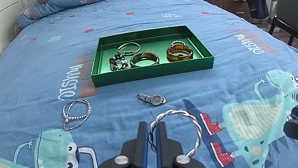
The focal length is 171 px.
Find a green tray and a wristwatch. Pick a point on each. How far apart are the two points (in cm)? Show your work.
Green tray: at (154, 75), depth ~ 39.9 cm
Wristwatch: at (153, 99), depth ~ 34.5 cm
Gap across the image ~ 5.1 cm
Depth gap = 39.9 - 34.5 = 5.4 cm
Distance = sqrt(gap across the image**2 + depth gap**2) = sqrt(5.1**2 + 5.4**2) = 7.4 cm
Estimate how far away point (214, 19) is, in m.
0.704
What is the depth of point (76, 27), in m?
0.773
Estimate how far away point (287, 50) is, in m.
0.468
